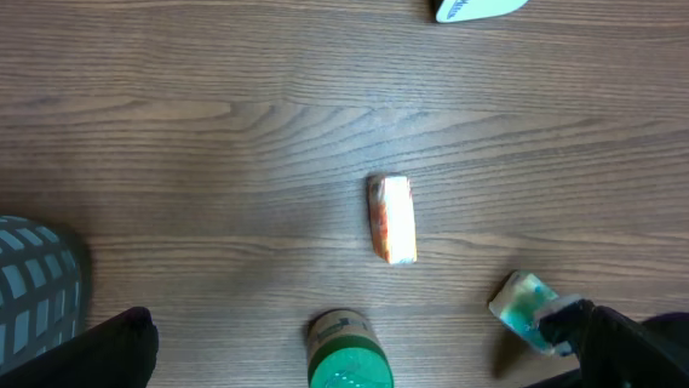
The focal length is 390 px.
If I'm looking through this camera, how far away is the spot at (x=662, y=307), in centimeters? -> About 42 cm.
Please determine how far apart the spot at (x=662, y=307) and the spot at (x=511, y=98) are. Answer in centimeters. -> About 29 cm.
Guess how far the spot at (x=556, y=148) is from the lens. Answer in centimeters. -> About 40 cm.
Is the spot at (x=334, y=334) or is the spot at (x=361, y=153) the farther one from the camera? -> The spot at (x=361, y=153).
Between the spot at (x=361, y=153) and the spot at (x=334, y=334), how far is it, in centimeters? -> About 16 cm.
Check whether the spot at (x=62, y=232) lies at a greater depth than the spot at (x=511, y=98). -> No.
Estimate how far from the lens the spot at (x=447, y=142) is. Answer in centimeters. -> About 38 cm.
